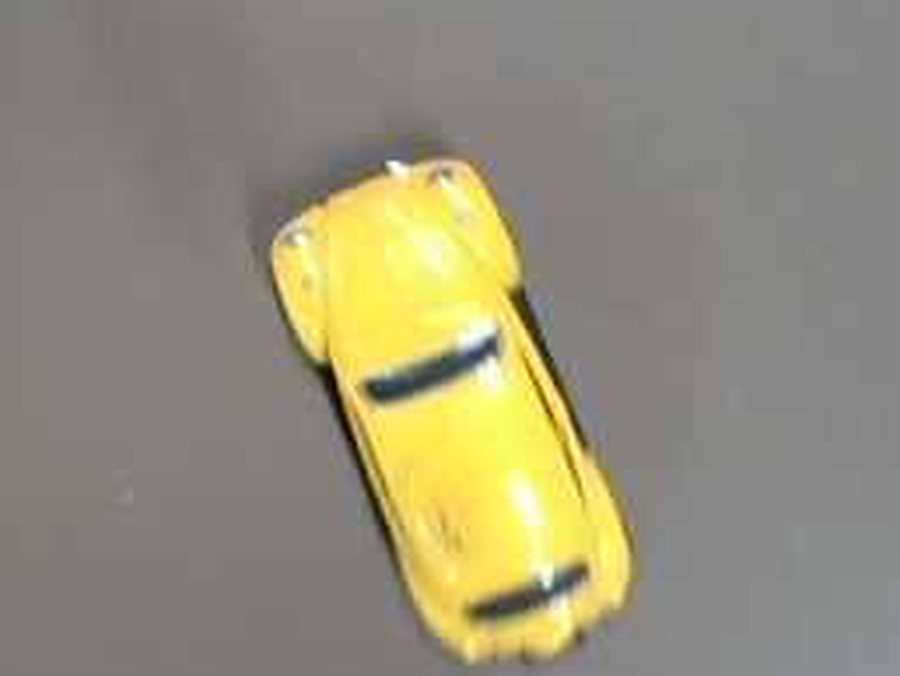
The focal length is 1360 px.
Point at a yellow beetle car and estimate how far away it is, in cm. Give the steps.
Position in the image: (393, 274)
Edge pixels: (357, 186), (564, 646)
Span in the image = sqrt((564 - 357)^2 + (646 - 186)^2) = 504 px
Actual span: about 10.1 cm
Depth = focal length * actual span / span in the image = 1360 * 10.1 / 504 = 27.3 cm
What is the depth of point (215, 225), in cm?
29.1
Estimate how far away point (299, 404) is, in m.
0.29
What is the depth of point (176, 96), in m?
0.29
